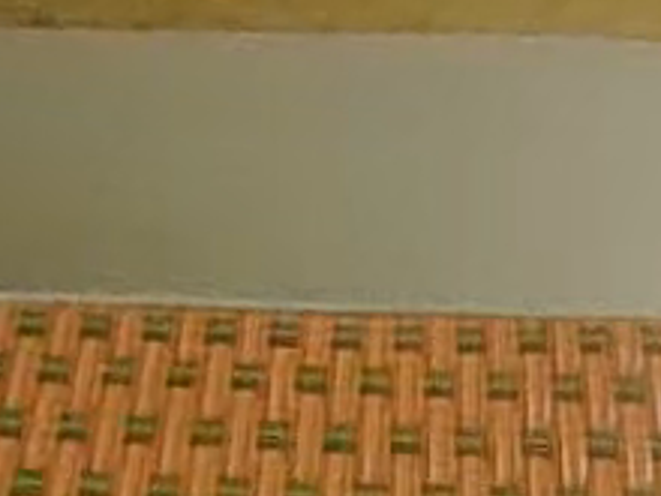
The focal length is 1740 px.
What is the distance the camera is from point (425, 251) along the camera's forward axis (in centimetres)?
137.2

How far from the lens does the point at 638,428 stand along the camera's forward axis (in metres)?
0.81

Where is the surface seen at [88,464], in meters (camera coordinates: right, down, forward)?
(-0.107, 0.096, 0.797)

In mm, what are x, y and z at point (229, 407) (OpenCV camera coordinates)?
(-46, 73, 815)

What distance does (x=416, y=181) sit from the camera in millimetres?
1364

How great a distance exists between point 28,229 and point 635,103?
475mm

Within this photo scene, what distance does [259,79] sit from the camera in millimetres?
1356

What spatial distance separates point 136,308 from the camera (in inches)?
34.23

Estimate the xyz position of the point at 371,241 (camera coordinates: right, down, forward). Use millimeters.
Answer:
(32, -5, 1369)

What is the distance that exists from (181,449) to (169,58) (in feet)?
1.97

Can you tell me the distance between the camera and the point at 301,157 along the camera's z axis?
4.489ft

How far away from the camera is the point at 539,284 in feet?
4.47

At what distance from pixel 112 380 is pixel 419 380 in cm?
14.3

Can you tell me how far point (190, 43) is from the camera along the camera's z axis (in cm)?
134.1

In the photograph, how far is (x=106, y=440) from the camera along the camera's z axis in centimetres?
80.7
